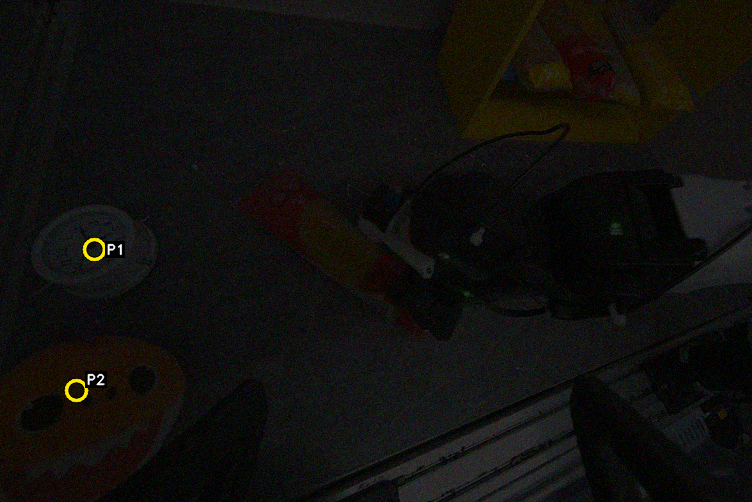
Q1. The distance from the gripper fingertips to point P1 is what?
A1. 15.9 in.

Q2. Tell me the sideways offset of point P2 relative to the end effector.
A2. 9.8 in left.

